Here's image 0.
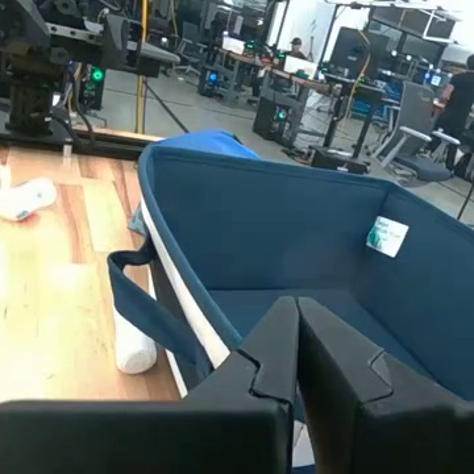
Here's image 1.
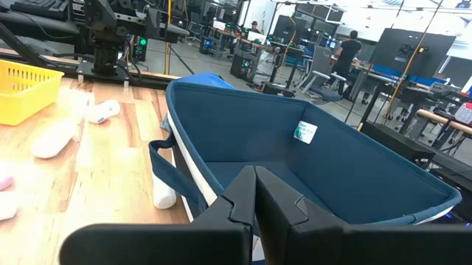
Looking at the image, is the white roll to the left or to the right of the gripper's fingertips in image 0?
left
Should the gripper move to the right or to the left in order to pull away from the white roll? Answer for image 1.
right
